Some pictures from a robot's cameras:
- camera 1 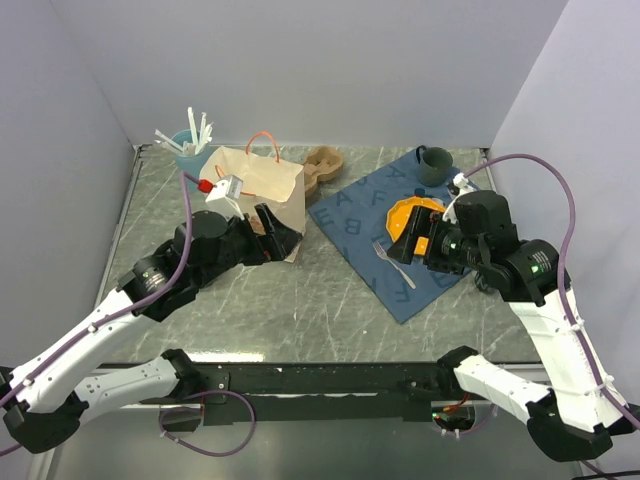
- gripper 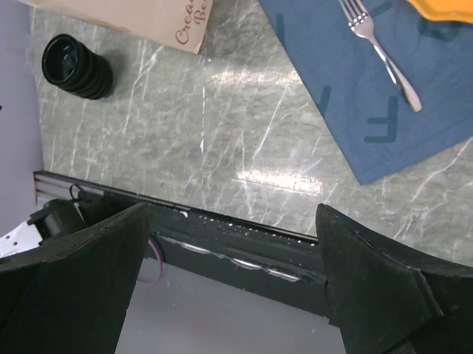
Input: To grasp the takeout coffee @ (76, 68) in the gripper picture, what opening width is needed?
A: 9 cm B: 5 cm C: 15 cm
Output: A
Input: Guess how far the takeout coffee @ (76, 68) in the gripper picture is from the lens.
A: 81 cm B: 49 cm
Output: B
